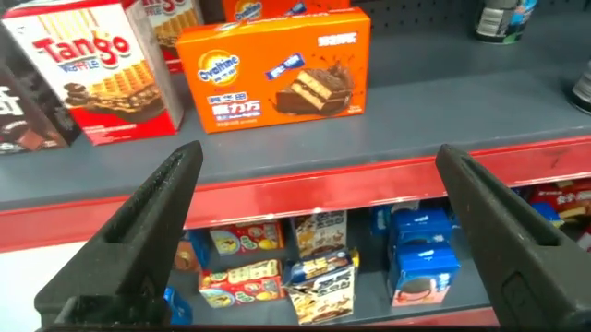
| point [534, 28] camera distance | 471 mm. |
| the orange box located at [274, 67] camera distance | 284 mm. |
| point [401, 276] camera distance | 503 mm. |
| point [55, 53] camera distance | 265 mm. |
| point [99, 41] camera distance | 262 mm. |
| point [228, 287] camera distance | 557 mm. |
